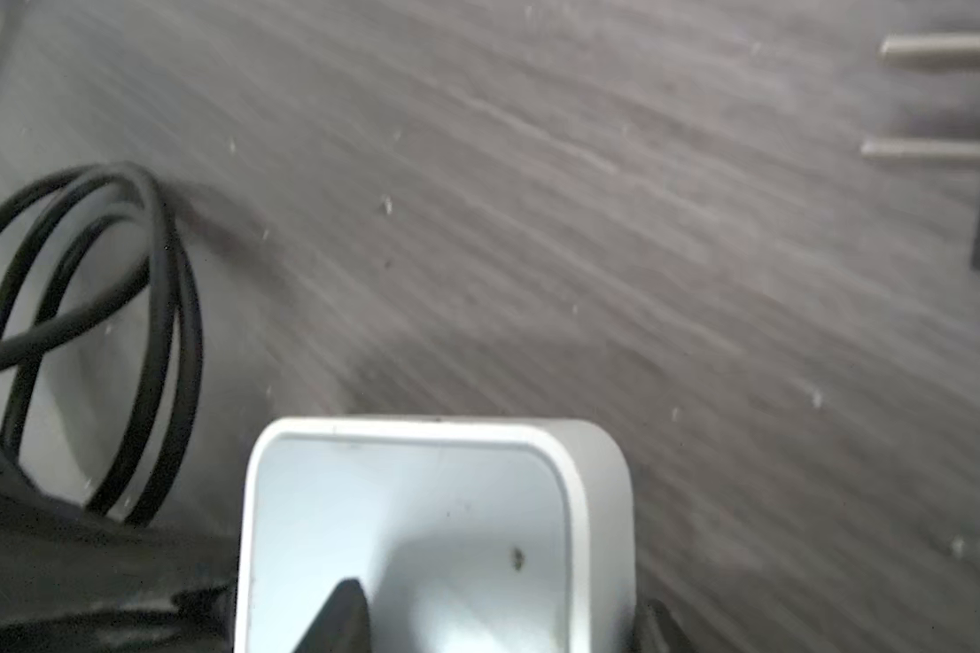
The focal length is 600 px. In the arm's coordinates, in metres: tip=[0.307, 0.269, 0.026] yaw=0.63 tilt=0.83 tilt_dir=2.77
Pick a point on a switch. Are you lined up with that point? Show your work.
Switch: pixel (435, 491)
Going straight down, the gripper lands at: (506, 632)
Offset right in the image: about -0.006 m
Offset up in the image: about 0.021 m
Image right, in the arm's axes = (cos(yaw), sin(yaw)) = (cos(0.63), sin(0.63)) = (0.808, 0.589)
Image up, in the arm's axes = (-sin(yaw), cos(yaw)) = (-0.589, 0.808)
Move = offset right * image right + offset up * image up = -0.006 * (0.808, 0.589) + 0.021 * (-0.589, 0.808) = (-0.017, 0.013) m
New position = tip + move = (0.307, 0.269) + (-0.017, 0.013) = (0.290, 0.282) m
Length of the move = sqrt((-0.017)^2 + 0.013^2) = 0.021 m
Lined up (within 0.02 m)? 0.021 >= 0.02, so no
